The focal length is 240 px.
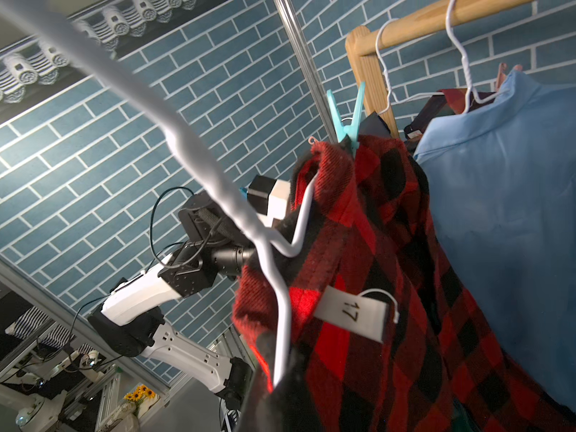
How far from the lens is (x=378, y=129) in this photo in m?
0.409

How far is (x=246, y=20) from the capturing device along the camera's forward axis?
71.9 cm

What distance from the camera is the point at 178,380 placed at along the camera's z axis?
0.804 m

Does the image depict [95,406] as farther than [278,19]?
Yes

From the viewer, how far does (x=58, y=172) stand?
56.1 centimetres

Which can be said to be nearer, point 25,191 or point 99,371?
point 25,191

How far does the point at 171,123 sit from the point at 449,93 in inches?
18.58

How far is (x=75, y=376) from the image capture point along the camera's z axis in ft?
3.232

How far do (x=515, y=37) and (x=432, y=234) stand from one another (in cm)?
48.1

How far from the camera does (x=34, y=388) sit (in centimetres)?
90.8

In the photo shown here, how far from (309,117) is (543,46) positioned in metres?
0.570

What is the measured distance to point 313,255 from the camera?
101mm

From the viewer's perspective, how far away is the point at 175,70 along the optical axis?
653 mm

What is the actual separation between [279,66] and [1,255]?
89.3 cm

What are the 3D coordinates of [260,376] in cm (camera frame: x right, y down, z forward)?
(-0.9, 4.8, 7.7)

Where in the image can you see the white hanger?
(181, 144)

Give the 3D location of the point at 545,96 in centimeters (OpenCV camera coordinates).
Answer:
(27.0, -11.7, 27.8)

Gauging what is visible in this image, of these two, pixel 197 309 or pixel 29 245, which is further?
pixel 197 309
